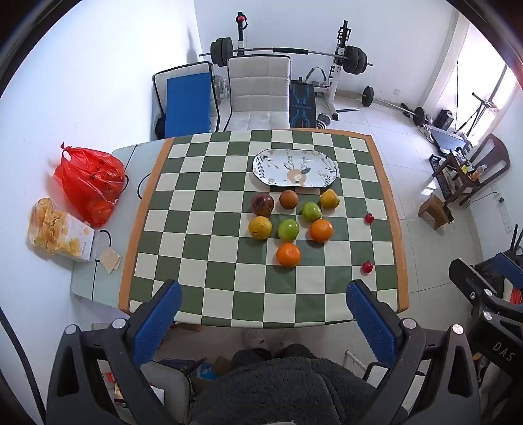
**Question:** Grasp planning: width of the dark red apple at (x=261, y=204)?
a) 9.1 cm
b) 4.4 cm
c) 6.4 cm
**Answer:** c) 6.4 cm

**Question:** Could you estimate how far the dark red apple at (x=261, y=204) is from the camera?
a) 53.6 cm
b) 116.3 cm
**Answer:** a) 53.6 cm

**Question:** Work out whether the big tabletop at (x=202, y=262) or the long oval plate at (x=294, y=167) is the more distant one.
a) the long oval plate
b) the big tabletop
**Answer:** a) the long oval plate

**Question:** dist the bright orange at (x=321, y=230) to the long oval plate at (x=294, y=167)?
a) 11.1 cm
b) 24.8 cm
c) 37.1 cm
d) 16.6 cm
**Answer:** b) 24.8 cm

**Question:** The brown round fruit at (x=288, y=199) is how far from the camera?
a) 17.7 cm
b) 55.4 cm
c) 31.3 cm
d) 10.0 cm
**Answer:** b) 55.4 cm

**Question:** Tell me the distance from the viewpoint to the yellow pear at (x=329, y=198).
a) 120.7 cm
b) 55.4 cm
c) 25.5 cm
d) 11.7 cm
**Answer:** b) 55.4 cm

